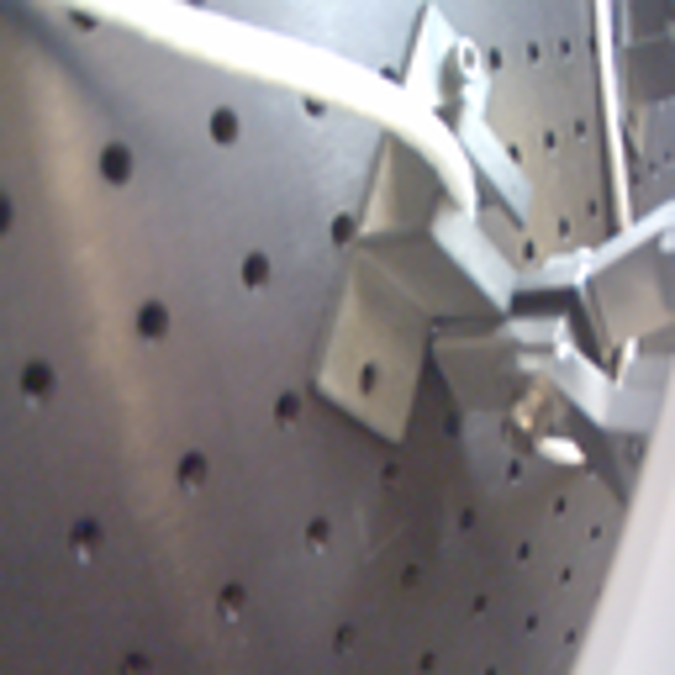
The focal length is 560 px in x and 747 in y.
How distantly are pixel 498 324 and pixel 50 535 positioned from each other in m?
0.10

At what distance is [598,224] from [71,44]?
192mm

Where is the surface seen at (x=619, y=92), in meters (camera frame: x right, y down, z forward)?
(0.124, -0.084, 0.218)

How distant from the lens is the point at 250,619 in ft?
0.38

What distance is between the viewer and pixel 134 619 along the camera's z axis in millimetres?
101

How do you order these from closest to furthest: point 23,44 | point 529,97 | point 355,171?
point 23,44, point 355,171, point 529,97

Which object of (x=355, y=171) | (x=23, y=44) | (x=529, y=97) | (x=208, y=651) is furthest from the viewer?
(x=529, y=97)

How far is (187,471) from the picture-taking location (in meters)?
0.12

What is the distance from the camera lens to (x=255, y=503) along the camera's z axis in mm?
118

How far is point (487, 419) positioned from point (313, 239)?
0.07m

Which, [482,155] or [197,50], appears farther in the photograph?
[482,155]

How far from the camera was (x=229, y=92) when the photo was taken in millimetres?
112

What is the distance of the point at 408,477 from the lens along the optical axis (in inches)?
5.71

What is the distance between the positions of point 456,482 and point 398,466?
2.4 cm

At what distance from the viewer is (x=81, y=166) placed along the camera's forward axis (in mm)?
94

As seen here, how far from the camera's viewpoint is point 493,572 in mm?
169

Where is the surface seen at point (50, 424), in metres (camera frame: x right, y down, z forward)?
(-0.053, 0.011, 0.092)

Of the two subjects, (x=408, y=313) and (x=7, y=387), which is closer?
(x=7, y=387)

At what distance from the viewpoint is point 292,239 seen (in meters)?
0.12

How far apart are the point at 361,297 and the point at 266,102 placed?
1.59 inches

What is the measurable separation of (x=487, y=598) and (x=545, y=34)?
0.496 ft

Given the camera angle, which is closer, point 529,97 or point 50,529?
point 50,529

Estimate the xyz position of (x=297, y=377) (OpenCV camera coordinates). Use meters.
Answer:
(-0.010, 0.006, 0.123)
